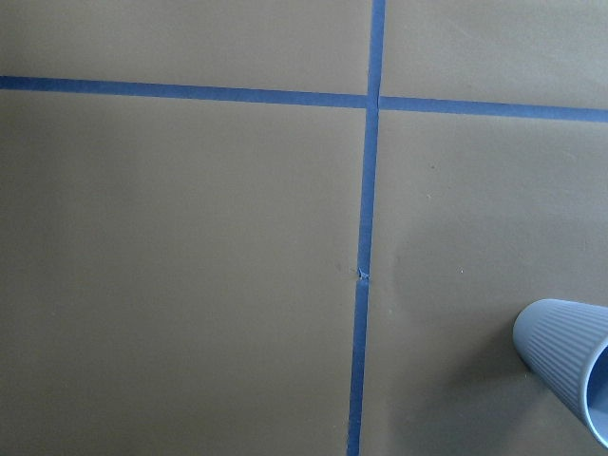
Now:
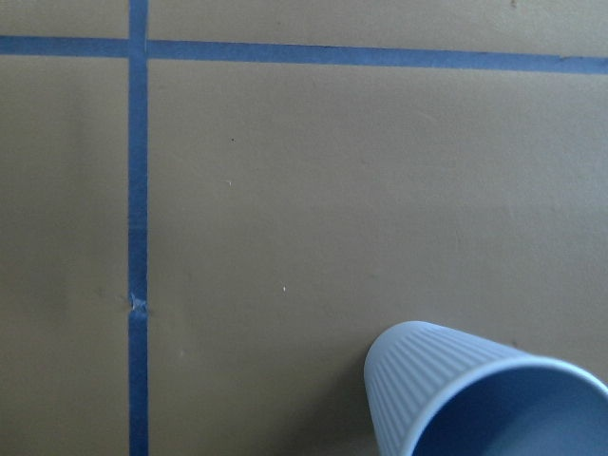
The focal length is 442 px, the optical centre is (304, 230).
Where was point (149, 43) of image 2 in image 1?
[381, 98]
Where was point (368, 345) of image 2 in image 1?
[516, 313]
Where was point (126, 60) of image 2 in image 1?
[365, 110]
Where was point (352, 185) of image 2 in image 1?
[514, 202]
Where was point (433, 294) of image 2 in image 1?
[565, 281]
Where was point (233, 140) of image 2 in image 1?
[433, 167]
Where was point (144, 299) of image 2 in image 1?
[368, 273]
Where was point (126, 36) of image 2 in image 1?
[365, 93]
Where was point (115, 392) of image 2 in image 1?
[344, 334]
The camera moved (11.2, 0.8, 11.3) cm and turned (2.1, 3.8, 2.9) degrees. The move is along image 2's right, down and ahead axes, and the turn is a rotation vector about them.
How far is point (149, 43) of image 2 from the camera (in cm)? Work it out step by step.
Match in image 1: (381, 98)
Lens distortion: small
With the camera's turn undone = (381, 98) rotated by (-2.1, -3.8, -2.9) degrees = (344, 114)
Disparity in x = 344 - 149 = 195 px
Pixels from centre = 344 - 304 = 40 px
Depth = (focal length * move right - pixels from centre * move ahead) / disparity = (442 * 11.2 - 40 * 11.3) / 195 = (4950.4 - 452) / 195 = 4498.4 / 195 = 23.1 cm
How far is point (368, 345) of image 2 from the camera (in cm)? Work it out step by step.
Match in image 1: (516, 313)
Lens distortion: small
With the camera's turn undone = (516, 313) rotated by (-2.1, -3.8, -2.9) degrees = (487, 317)
Disparity in x = 487 - 368 = 119 px
Pixels from centre = 487 - 304 = 183 px
Depth = (focal length * move right - pixels from centre * move ahead) / disparity = (442 * 11.2 - 183 * 11.3) / 119 = (4950.4 - 2067.9) / 119 = 2882.5 / 119 = 24.2 cm
